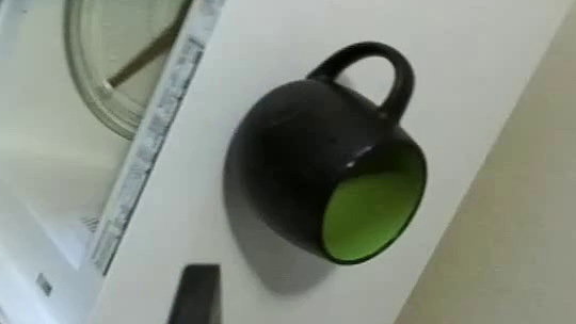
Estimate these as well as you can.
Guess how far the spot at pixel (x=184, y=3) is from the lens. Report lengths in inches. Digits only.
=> 31.0
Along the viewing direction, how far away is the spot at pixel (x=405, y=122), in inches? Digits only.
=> 25.1
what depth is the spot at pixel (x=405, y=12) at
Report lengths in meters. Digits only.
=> 0.580
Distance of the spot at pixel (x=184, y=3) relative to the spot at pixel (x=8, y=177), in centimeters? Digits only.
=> 24.8
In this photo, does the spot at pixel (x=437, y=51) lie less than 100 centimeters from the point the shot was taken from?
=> Yes
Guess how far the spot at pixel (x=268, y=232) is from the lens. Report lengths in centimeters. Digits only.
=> 60.1
